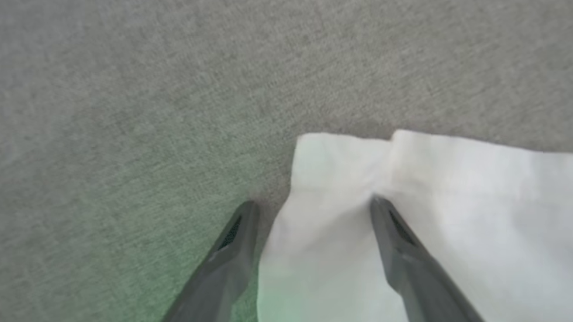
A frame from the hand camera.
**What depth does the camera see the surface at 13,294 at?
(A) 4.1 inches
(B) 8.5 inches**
A

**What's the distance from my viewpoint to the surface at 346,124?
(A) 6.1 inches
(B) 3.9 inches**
B

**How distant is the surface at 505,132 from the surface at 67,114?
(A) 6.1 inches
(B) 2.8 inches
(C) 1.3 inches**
A

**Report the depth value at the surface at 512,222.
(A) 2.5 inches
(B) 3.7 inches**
B

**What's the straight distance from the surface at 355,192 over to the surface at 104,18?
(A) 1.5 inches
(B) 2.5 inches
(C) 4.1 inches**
C

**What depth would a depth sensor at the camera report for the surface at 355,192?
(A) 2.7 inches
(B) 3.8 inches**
B

